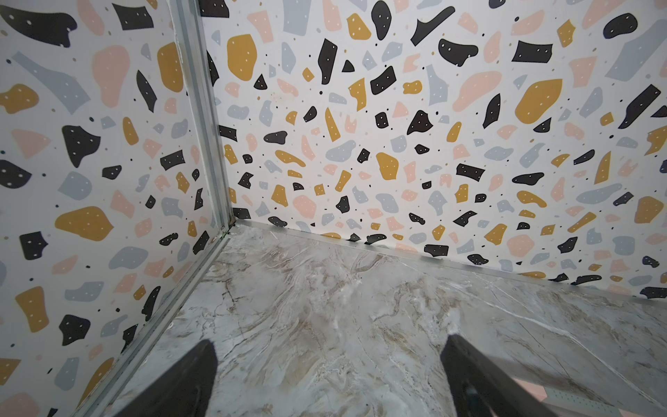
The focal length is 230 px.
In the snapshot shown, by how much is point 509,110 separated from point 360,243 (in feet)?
1.208

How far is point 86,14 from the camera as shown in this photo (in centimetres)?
25.8

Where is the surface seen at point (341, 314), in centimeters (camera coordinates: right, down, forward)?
(2.1, 15.9, 41.1)

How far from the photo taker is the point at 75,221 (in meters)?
0.279

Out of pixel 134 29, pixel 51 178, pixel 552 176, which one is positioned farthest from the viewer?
pixel 552 176

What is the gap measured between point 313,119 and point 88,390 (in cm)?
51.1

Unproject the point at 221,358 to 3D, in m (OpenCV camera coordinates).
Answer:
(-0.156, 0.189, 0.337)

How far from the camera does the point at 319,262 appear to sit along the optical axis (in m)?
0.495

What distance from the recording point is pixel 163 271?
0.427 meters

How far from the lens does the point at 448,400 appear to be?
1.076 ft

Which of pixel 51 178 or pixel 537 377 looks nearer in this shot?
pixel 51 178

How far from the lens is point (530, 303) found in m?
0.474

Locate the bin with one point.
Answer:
(584, 399)

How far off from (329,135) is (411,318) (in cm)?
35.1

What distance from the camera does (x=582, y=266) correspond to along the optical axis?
0.530 metres

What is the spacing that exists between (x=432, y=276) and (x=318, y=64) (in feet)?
1.457

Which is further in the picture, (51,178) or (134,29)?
(134,29)

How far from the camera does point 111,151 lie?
307 mm
